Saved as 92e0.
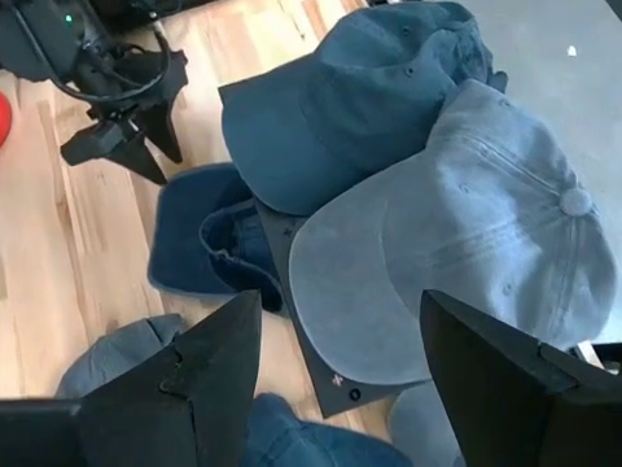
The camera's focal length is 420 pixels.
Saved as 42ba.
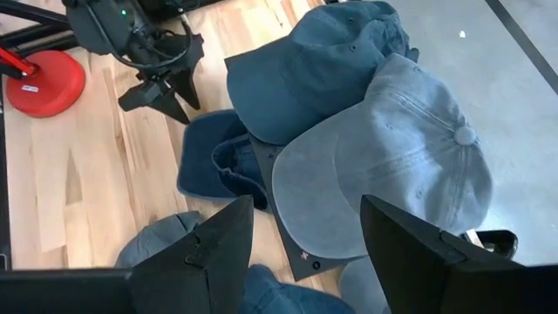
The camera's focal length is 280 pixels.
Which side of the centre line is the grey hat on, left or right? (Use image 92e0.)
right
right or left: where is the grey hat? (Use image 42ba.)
right
